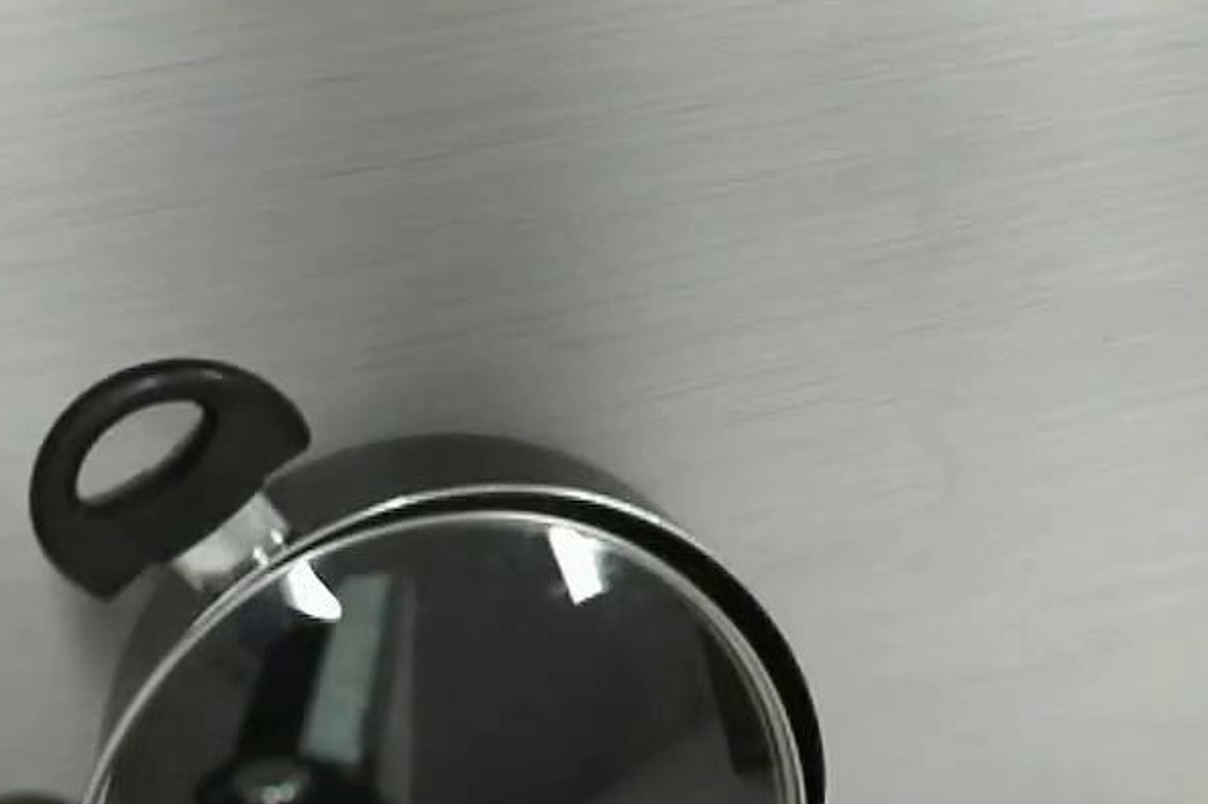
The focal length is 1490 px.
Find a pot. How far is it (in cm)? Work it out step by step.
Position in the image: (436, 619)
Edges: (63, 575), (819, 751)
Span in the image = sqrt((819 - 63)^2 + (751 - 575)^2) = 776 px
True span: about 25.1 cm
Distance from the camera = focal length * true span / span in the image = 1490 * 25.1 / 776 = 48.2 cm
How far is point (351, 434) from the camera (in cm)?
55.8
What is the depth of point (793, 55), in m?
0.56
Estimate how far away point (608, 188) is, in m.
0.56
